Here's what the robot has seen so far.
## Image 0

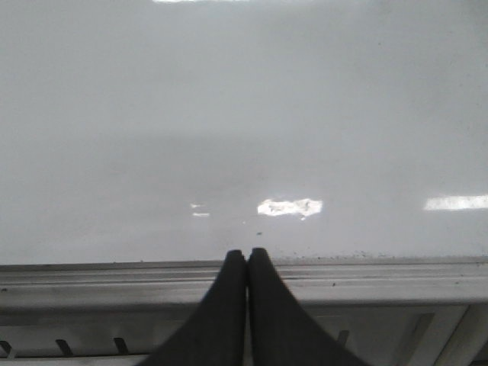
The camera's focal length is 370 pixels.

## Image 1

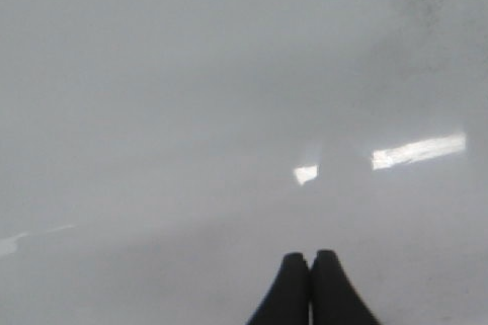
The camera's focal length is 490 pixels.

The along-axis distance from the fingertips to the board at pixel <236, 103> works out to 0.096 metres.
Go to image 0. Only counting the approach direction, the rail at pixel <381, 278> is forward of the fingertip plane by 0.041 metres.
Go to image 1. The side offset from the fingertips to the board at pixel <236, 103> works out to 0.029 metres to the left.
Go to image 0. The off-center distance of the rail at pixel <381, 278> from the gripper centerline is 0.060 metres to the right.
